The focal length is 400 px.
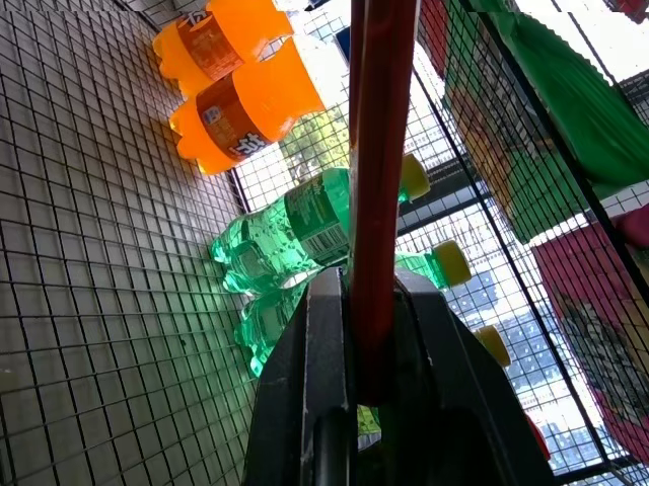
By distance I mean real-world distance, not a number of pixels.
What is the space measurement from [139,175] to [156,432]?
0.152 m

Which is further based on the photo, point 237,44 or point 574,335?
point 237,44

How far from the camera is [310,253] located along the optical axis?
0.273m

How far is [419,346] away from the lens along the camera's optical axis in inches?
2.58

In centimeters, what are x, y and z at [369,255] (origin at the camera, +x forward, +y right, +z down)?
(6.4, 0.8, 0.2)

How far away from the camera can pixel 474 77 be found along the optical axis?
239mm

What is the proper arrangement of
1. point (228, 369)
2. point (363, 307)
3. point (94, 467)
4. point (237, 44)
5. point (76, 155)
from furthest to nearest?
point (237, 44)
point (228, 369)
point (76, 155)
point (94, 467)
point (363, 307)

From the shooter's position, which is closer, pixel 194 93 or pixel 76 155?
pixel 76 155

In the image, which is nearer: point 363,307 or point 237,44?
point 363,307

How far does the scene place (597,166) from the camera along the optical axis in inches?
5.76

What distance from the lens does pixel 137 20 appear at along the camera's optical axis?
0.344m

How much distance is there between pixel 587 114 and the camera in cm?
13.8

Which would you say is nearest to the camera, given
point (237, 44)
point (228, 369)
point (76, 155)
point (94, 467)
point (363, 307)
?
point (363, 307)

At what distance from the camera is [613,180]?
0.475 ft

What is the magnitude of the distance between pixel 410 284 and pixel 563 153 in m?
0.119

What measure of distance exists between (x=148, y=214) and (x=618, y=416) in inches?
12.24

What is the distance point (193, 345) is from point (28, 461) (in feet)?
0.351

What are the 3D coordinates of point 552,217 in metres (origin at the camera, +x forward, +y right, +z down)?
(0.225, 0.131, -0.014)

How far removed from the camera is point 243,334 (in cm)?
27.3

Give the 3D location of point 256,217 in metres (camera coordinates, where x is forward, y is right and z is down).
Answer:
(0.288, -0.046, -0.018)

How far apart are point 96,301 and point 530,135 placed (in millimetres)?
218

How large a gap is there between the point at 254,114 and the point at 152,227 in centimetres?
11.4

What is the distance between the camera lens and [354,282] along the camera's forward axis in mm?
67
